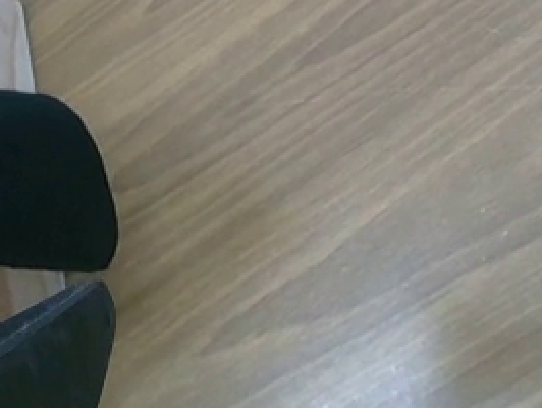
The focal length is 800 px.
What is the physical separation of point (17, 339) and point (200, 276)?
0.863 feet

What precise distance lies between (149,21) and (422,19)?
13.9cm

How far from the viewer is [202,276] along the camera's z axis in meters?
0.38

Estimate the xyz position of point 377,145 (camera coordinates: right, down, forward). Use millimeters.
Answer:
(49, -26, 359)

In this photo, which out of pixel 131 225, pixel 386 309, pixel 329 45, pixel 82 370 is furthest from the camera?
pixel 131 225

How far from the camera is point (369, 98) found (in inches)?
14.30

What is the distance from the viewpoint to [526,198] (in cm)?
33.3

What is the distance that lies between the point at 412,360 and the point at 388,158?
0.09 meters

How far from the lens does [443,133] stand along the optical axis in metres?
0.35

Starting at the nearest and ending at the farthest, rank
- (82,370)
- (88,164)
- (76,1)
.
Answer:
(82,370)
(88,164)
(76,1)

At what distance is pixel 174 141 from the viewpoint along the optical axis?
39.5 centimetres

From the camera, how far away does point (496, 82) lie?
1.127ft

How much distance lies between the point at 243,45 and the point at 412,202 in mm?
114

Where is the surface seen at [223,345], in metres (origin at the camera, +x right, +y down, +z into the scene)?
(-0.021, 0.065, 0.373)

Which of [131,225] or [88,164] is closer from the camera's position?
[88,164]

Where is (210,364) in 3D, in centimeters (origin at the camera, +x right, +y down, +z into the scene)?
(-2.7, 7.4, 37.4)

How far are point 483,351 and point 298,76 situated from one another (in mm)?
152

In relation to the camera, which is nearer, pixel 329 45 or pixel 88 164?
pixel 88 164

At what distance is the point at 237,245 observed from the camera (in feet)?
1.24

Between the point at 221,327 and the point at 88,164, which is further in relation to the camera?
the point at 221,327

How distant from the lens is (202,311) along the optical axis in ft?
1.24

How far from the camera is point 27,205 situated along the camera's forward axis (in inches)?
10.26

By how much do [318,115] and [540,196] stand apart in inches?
4.25
